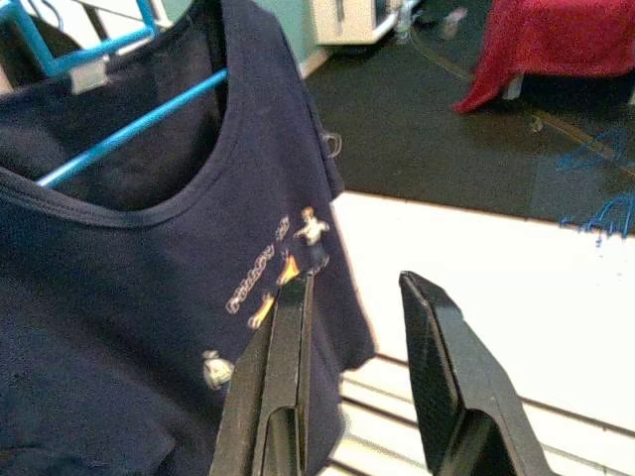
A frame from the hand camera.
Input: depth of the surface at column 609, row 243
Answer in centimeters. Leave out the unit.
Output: 96.8
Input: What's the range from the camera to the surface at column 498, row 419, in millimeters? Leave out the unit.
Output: 65
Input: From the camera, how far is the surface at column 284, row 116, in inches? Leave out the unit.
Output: 13.0
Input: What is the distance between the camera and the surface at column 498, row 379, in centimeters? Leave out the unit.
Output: 7.2
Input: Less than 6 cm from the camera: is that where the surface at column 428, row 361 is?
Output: No.
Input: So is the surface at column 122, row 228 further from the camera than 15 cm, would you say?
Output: Yes.
